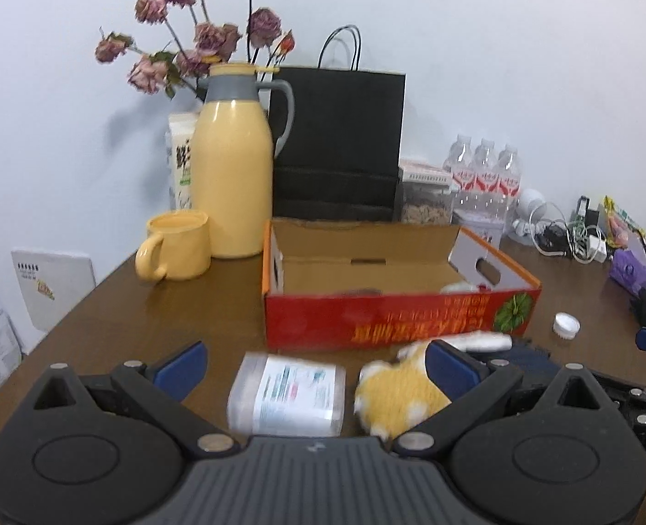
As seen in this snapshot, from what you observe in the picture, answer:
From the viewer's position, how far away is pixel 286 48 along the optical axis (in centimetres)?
44.3

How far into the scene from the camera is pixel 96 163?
0.727 meters

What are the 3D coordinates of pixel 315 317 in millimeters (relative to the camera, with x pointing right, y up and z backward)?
(-7, -51, -318)

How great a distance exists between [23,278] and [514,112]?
158.5cm

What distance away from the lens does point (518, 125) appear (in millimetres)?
670

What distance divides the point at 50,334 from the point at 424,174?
627 millimetres

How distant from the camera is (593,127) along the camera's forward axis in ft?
2.123

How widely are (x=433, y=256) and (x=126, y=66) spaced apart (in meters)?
0.810

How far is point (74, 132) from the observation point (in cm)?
69.0

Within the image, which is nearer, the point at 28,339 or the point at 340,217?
the point at 340,217

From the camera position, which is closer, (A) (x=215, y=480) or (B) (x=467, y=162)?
(A) (x=215, y=480)

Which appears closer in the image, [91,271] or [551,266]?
[551,266]

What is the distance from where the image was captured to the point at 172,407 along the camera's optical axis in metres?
0.069

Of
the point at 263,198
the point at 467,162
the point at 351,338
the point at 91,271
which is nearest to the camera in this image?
the point at 351,338

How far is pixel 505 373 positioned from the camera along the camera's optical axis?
8.4 centimetres

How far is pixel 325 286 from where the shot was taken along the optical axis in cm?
47.4

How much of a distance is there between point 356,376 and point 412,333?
7.7cm

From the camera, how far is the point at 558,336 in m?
0.377

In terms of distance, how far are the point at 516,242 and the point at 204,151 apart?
0.692m

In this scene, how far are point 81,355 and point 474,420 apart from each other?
0.374m

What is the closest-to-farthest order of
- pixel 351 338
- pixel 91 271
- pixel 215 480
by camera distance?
pixel 215 480, pixel 351 338, pixel 91 271

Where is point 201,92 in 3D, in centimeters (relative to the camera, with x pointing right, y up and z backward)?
(-22.1, 31.1, -54.1)

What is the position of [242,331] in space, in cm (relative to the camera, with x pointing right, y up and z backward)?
(-8.9, -7.6, -36.7)
